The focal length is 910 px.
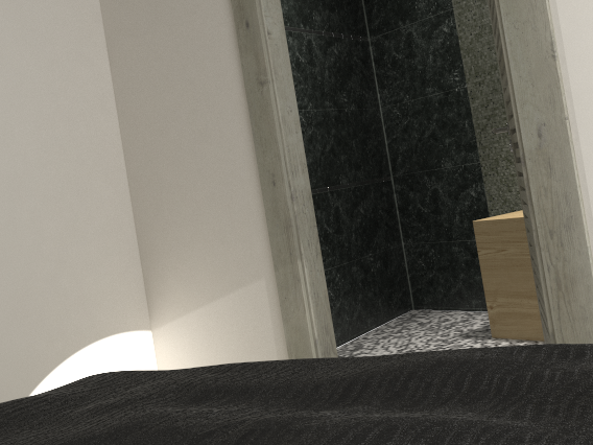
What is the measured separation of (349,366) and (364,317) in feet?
16.3

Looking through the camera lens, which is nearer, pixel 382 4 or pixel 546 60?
pixel 546 60

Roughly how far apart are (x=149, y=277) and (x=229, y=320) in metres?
0.57

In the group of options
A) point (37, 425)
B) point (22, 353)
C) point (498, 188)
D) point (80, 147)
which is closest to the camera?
point (37, 425)

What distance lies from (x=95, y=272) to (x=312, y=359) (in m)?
2.85

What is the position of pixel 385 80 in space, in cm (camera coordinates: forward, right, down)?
(712, 71, -112)

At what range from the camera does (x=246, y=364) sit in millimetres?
1830

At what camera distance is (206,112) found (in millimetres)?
4250

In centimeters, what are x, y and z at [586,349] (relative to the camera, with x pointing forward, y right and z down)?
(146, 47, 21)

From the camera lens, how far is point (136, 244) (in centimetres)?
469

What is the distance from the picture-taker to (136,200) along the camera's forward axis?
4661mm

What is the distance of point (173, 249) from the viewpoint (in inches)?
178

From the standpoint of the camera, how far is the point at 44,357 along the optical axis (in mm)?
4124

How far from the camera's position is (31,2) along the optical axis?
14.0ft

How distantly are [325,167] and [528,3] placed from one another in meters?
3.36

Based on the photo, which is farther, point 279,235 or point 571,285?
point 279,235

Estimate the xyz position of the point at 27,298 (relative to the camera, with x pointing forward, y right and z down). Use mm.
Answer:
(4082, -1153, 320)

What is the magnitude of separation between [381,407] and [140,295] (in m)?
3.44

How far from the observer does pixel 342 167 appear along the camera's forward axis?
659 centimetres

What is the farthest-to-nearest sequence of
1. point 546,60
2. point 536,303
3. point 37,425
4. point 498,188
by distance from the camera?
point 498,188 → point 536,303 → point 546,60 → point 37,425

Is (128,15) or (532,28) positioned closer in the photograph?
(532,28)

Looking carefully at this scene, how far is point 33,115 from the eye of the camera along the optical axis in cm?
421

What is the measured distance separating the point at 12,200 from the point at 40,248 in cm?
25
